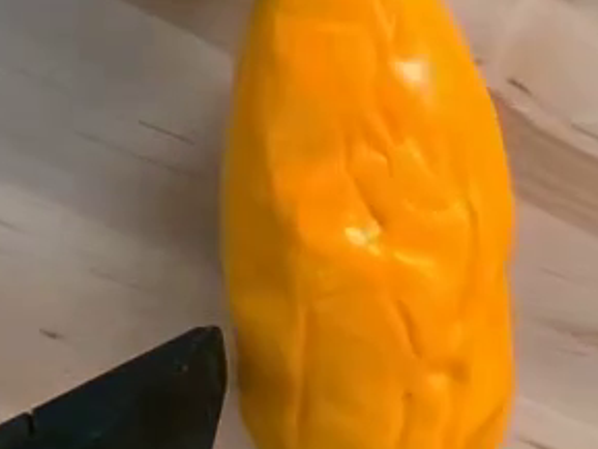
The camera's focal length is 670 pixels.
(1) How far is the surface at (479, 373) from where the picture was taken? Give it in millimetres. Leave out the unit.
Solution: 105
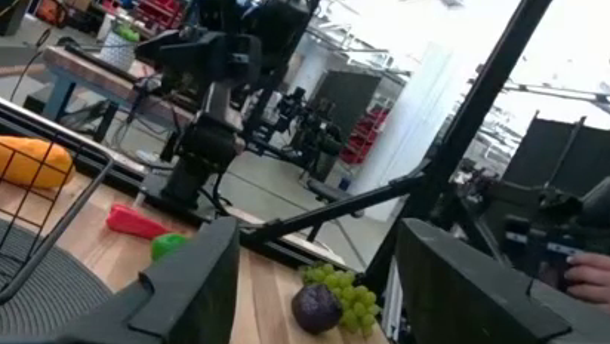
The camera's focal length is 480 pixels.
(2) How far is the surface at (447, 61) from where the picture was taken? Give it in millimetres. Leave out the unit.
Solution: 4421
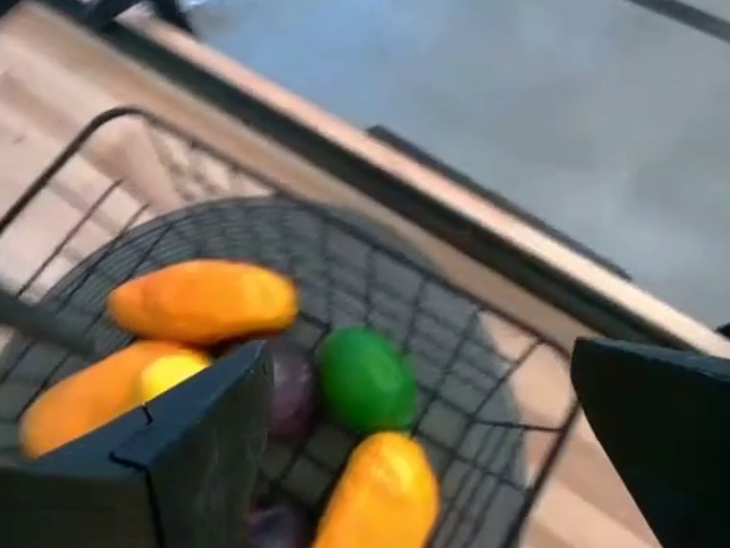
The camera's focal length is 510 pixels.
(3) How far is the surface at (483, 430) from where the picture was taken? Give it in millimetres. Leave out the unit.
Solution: 330
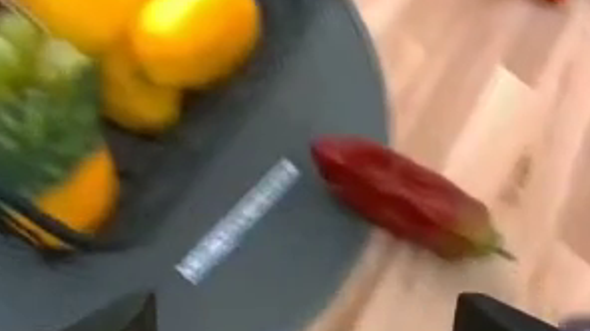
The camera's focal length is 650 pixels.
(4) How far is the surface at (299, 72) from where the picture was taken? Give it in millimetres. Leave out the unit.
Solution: 413
